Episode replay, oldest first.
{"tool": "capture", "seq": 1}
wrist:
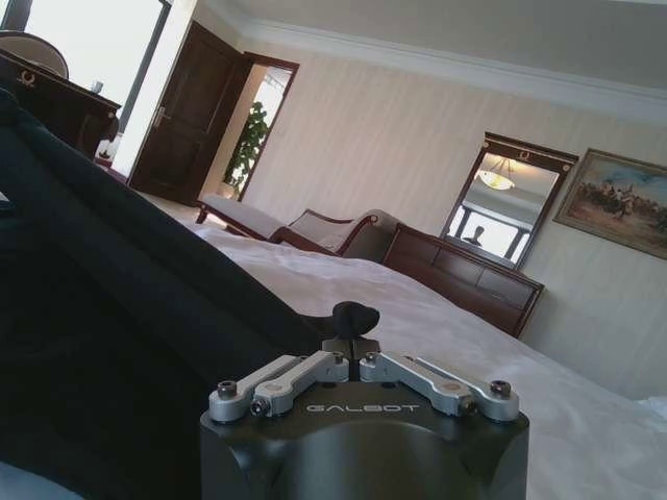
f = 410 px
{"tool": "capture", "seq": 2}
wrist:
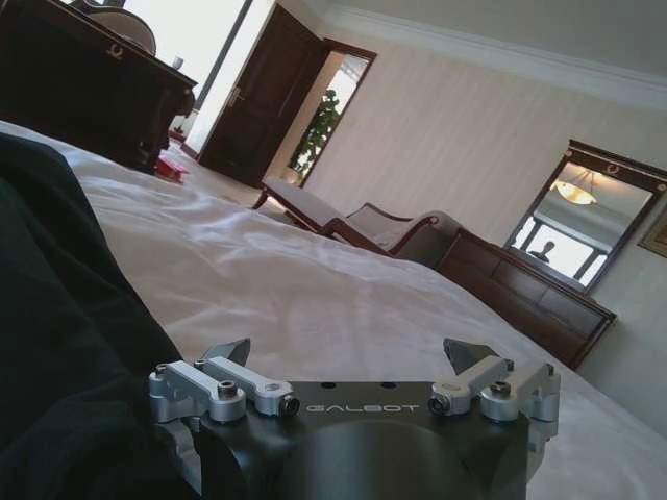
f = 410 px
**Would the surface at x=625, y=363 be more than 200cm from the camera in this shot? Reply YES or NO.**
YES

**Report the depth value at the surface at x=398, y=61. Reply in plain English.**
It's roughly 434cm from the lens.

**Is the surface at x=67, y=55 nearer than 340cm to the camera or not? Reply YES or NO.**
YES

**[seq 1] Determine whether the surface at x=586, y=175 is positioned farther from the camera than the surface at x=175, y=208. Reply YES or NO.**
NO

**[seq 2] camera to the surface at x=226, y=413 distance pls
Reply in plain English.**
Depth: 12cm.

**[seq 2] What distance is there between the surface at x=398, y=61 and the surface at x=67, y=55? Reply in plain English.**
It's about 309cm.

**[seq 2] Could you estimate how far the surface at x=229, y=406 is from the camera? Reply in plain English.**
That's 12cm.

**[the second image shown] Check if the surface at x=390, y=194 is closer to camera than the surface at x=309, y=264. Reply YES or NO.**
NO

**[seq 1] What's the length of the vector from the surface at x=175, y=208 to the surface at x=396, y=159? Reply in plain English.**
That's roughly 253cm.

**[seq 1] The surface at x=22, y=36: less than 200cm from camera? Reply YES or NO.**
NO

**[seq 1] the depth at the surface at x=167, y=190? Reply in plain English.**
That's 496cm.

